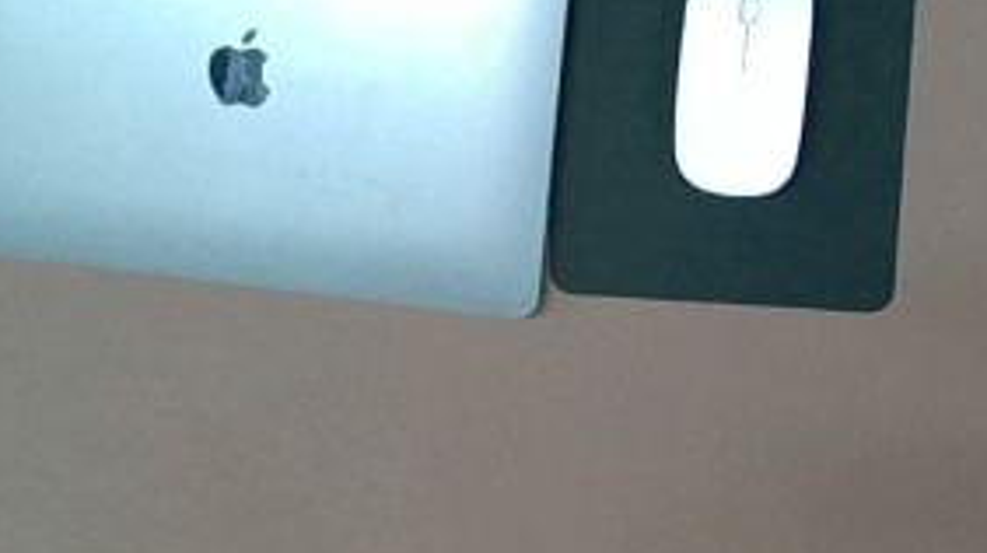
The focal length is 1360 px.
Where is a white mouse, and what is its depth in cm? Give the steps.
Location: (743, 43)
Opposite edges: (680, 71), (806, 71)
Apparent size = 806 − 680 = 126 px
Real size ≈ 5.8 cm
Depth = focal length × real size ÷ apparent size = 1360 × 5.8 ÷ 126 = 62.6 cm
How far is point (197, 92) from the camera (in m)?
0.638
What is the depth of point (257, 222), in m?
0.648
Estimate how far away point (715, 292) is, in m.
0.650
